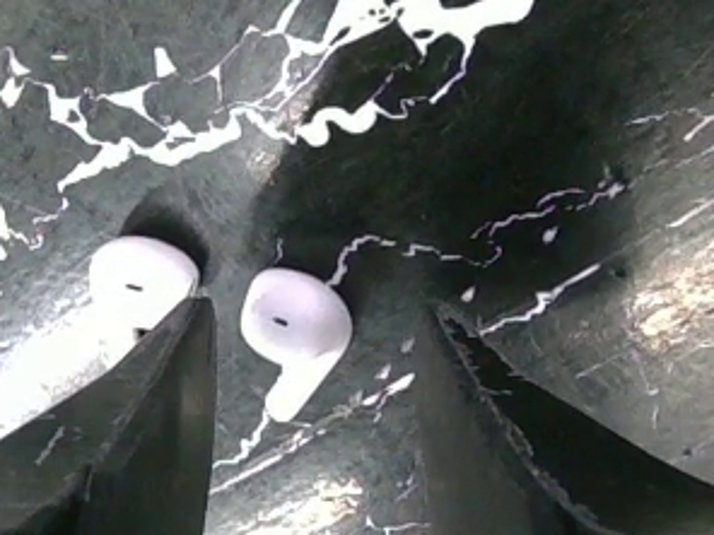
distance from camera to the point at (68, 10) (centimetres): 14.7
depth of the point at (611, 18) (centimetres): 12.9
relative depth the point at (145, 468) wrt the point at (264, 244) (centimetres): -6.7
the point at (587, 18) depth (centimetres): 13.0
